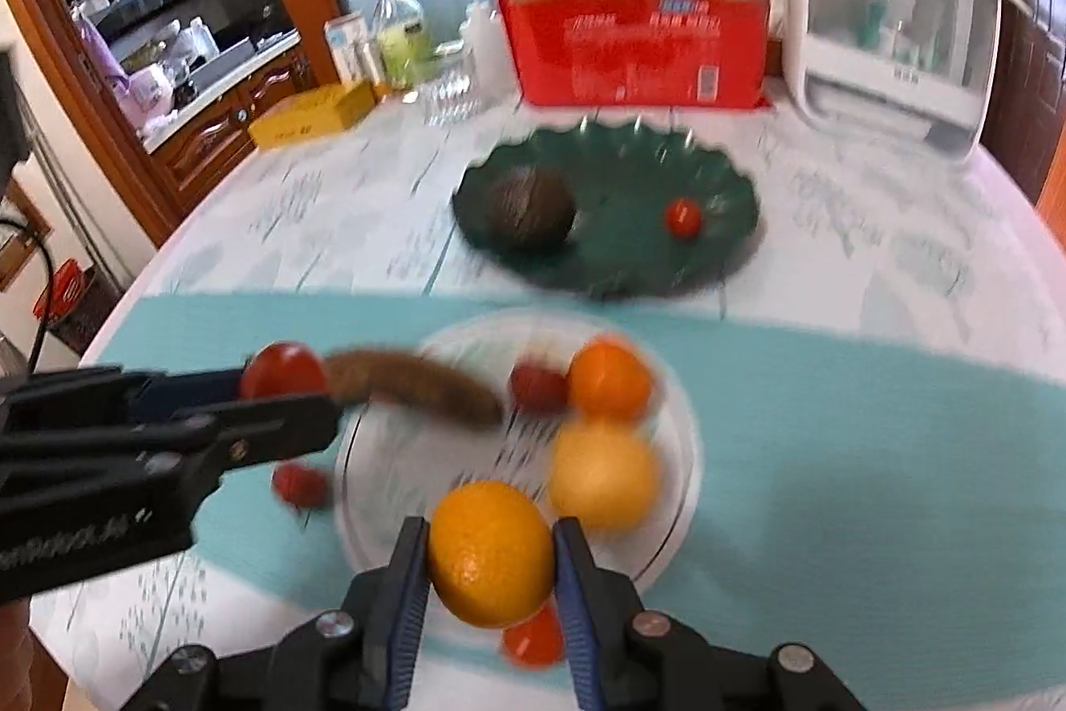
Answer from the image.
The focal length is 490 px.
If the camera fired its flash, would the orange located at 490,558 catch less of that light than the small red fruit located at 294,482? No.
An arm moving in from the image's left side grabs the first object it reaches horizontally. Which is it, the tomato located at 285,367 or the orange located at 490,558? The tomato.
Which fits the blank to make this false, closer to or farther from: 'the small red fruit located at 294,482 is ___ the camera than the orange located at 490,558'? Closer to.
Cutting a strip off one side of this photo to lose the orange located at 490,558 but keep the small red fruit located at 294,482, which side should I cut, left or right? Right.
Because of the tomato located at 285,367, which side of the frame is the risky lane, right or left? Left.
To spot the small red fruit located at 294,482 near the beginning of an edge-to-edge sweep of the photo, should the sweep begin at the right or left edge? Left.
